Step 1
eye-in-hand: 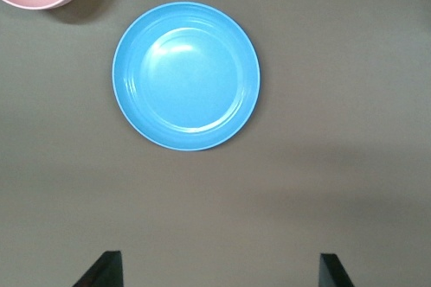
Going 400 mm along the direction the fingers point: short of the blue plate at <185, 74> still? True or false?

False.

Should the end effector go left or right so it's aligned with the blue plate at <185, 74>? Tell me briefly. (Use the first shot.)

For the blue plate at <185, 74>, it's left.

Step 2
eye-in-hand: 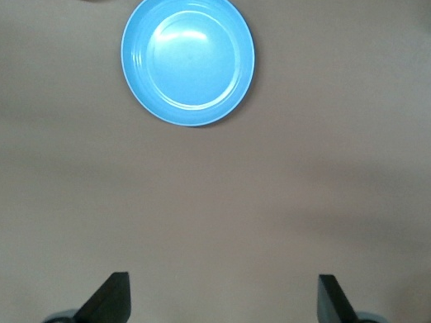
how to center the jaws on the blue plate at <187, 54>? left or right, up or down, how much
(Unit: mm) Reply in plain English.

78 mm to the left and 190 mm up in the gripper's frame.

